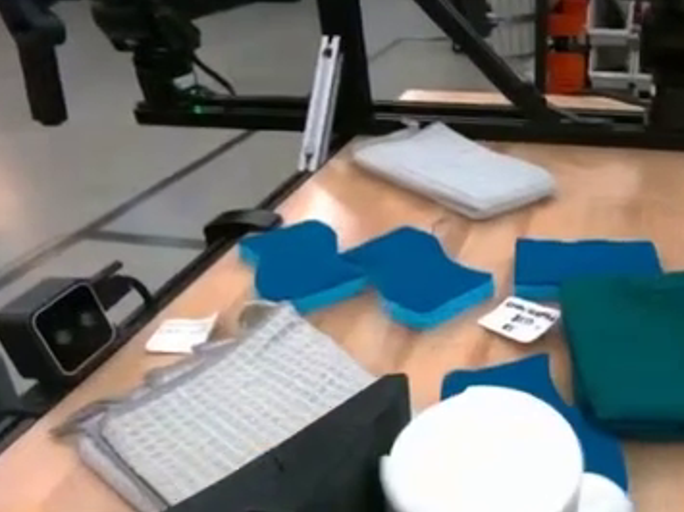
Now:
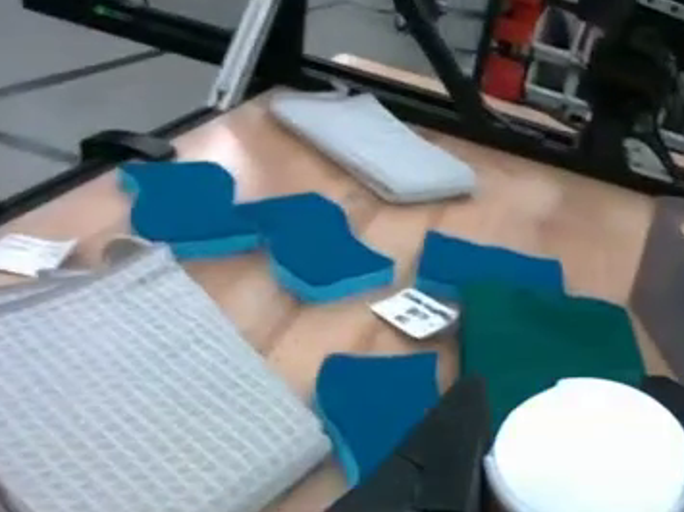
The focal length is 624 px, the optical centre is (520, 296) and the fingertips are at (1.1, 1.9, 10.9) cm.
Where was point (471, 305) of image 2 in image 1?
[569, 302]
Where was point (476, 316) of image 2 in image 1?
[577, 312]
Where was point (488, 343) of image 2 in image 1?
[593, 335]
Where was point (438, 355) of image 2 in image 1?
[549, 354]
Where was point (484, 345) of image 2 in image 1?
[590, 338]
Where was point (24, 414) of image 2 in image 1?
[206, 470]
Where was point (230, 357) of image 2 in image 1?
[361, 391]
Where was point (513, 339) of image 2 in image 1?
[617, 327]
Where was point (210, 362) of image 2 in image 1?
[346, 399]
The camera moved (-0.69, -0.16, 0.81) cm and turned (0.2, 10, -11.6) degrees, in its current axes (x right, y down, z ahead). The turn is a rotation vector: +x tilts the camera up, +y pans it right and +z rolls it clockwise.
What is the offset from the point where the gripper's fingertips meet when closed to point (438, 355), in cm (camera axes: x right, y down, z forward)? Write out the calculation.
Same point in image 1: (549, 354)
Lens distortion: small
With the camera's turn undone = (549, 354) rotated by (-0.2, -10, 11.6) degrees = (428, 350)
Disparity in x = 428 - 438 = -10 px
Pixels from centre = 428 - 520 = -92 px
Depth = (focal length * move right - pixels from centre * move ahead) / disparity = (624 * (-0.69) - (-92) * 0.81) / (-10) = (-430.56 - (-74.52)) / (-10) = -356.04 / (-10) = 35.6 cm
Right of the camera = (x - centre x) * depth / focal length = (438 - 520) * 35.6 / 624 = -4.7 cm
Down from the camera = (y - centre y) * depth / focal length = (355 - 296) * 35.6 / 624 = 3.4 cm
From the fingertips = (right, down, depth) - fingertips = (-4.7, 3.4, 35.6) - (1.1, 1.9, 10.9) = (-5.8, 1.5, 24.7) cm
Is that point where the fingertips would close? no
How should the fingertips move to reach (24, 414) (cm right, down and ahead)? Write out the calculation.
Same point in image 1: (206, 470)
Lens distortion: small
With the camera's turn undone = (206, 470) rotated by (-0.2, -10, 11.6) degrees = (21, 407)
Disparity in y = 407 - 414 = -7 px, too small to triangulate
Estimated depth: about 24.2 cm
Right of the camera: about -19.5 cm
Down from the camera: about 4.7 cm
From the fingertips = (right, down, depth) - fingertips = (-19.5, 4.7, 24.2) - (1.1, 1.9, 10.9) = (-20.6, 2.8, 13.3) cm
Is that point where the fingertips would close? no
